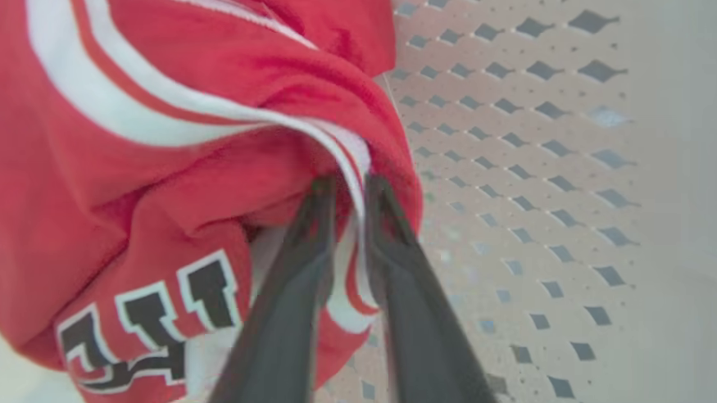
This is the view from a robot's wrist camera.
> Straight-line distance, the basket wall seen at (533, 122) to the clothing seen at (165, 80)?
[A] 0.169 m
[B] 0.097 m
[B] 0.097 m
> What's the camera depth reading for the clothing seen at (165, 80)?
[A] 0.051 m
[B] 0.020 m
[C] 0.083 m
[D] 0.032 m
[C] 0.083 m
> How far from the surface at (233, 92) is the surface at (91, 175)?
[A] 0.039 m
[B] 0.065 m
[A] 0.039 m
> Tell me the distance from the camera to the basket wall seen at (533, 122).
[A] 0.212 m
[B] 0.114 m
[B] 0.114 m
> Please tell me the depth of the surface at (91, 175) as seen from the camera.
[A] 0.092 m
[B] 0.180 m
[A] 0.092 m
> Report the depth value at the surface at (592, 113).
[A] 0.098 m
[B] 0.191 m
[A] 0.098 m
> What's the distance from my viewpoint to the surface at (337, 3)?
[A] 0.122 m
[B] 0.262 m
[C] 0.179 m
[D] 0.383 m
[A] 0.122 m
